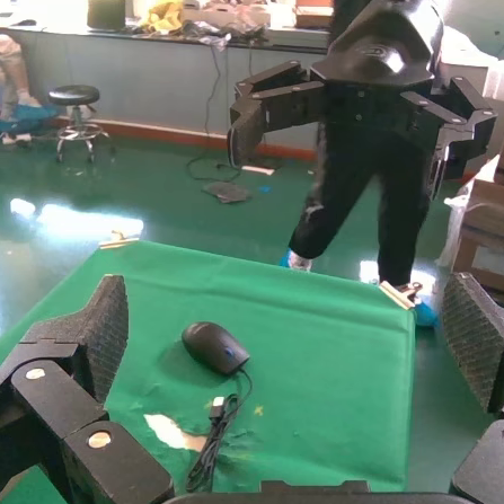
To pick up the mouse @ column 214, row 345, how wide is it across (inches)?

2.4 in

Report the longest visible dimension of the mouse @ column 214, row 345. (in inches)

4.0 in

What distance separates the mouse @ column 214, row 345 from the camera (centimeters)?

70.8 cm

